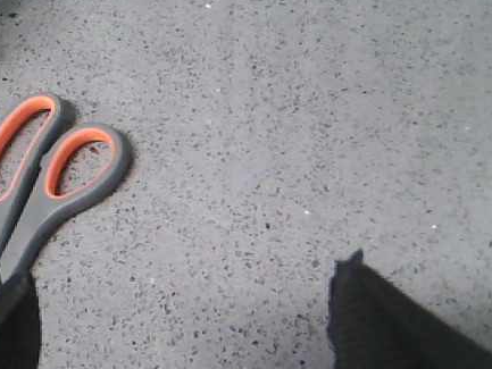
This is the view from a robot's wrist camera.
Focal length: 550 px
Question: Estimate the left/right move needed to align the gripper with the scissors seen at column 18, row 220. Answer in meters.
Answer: left 0.081 m

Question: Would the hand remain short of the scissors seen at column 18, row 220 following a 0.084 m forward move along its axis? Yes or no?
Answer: yes

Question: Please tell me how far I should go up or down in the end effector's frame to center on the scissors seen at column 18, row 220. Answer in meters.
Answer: down 0.053 m

